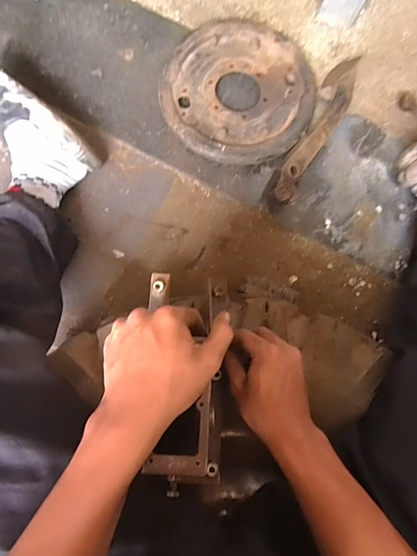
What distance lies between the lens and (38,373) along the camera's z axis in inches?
16.73

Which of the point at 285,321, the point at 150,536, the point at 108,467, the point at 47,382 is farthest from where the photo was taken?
the point at 285,321

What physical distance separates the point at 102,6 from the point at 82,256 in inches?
19.42

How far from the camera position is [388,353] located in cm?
47.1

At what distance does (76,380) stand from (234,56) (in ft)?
2.130

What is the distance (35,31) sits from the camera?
691 mm

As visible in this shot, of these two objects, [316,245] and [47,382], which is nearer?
[47,382]

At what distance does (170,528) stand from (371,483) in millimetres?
216

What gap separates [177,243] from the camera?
2.241ft

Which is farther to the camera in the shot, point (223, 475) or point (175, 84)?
point (175, 84)

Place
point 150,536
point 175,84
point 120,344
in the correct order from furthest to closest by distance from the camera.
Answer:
point 175,84, point 150,536, point 120,344

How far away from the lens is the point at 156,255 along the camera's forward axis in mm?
679

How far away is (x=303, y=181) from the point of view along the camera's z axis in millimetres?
710

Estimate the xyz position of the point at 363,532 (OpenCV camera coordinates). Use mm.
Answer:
(135, 221, 313)

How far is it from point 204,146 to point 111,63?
24.9cm

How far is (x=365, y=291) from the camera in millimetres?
690

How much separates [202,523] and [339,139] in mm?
693

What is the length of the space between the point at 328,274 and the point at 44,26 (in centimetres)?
72.3

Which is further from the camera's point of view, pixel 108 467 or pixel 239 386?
pixel 239 386

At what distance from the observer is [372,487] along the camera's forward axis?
0.380 metres

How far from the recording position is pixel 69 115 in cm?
68.3

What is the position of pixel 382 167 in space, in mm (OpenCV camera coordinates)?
(345, -219, 717)

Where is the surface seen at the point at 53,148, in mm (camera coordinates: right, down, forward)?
(-260, -217, 605)
